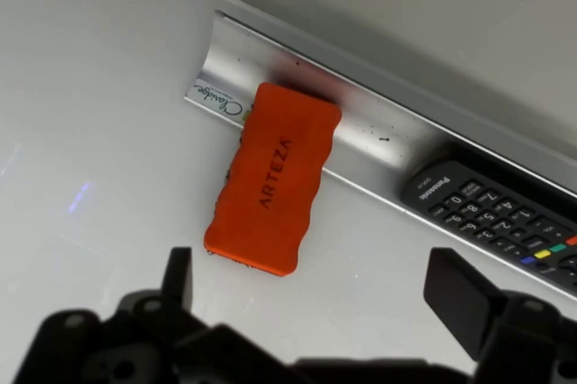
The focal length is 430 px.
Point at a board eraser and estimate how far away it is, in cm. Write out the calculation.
Location: (260, 220)
Edges: (231, 165), (316, 193)
Size in pixels = sqrt((316 - 231)^2 + (193 - 165)^2) = 89 px
Real size: about 5.3 cm
Depth = focal length * real size / size in pixels = 430 * 5.3 / 89 = 25.6 cm
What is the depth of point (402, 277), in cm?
30.3
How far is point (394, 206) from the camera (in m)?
0.292
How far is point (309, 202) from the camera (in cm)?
25.4
